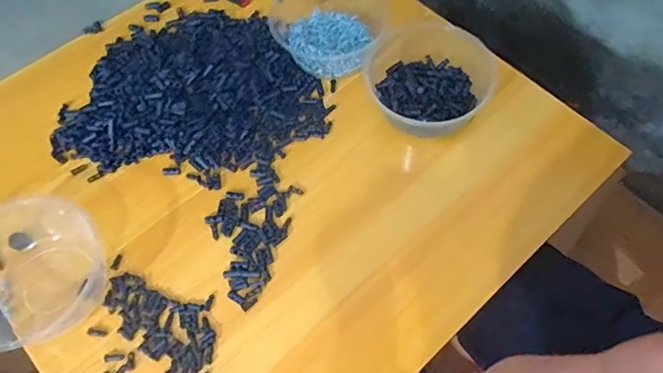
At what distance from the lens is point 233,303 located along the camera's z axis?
0.491 m

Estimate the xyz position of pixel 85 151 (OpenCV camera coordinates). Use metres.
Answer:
(-0.268, -0.036, 0.587)

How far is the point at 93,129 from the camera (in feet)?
1.938

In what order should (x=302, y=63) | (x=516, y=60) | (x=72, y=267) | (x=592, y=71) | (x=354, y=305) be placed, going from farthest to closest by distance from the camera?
(x=516, y=60)
(x=592, y=71)
(x=302, y=63)
(x=72, y=267)
(x=354, y=305)

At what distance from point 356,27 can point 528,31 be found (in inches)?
21.35

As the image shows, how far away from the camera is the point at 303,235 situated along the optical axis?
0.521 meters

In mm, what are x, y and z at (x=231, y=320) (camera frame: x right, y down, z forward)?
(-94, 128, 484)

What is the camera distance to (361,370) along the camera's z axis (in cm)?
45.4

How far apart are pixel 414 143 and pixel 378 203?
0.299 feet

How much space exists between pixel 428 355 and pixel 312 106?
0.307 m

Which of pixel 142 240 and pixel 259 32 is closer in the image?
pixel 142 240

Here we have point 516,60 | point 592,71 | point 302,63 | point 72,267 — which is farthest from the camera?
point 516,60

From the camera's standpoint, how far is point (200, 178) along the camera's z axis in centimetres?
56.7

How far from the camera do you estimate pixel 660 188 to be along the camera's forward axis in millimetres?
975

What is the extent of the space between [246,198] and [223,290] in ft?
0.334

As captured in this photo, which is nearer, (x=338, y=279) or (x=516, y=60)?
(x=338, y=279)

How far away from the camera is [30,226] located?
551 millimetres

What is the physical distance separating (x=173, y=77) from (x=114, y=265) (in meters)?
0.216

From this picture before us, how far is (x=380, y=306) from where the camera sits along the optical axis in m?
0.483

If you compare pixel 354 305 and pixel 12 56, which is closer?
pixel 354 305

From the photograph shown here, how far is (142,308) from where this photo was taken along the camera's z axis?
499mm

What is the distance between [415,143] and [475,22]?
0.629 metres

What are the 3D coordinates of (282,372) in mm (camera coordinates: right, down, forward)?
(-44, 170, 456)
